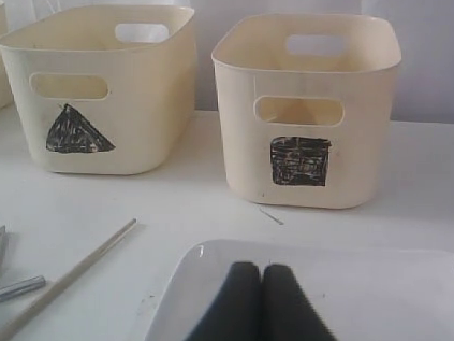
In gripper coordinates, the vertical delta from the gripper's pointing axis to the large white plate at pixel (401, 330) is 6.9in down.
Along the tool axis, the large white plate at pixel (401, 330) sits beyond the tool tip by 8.2in.
To bring the tool in line with the large white plate at pixel (401, 330), nudge it right.
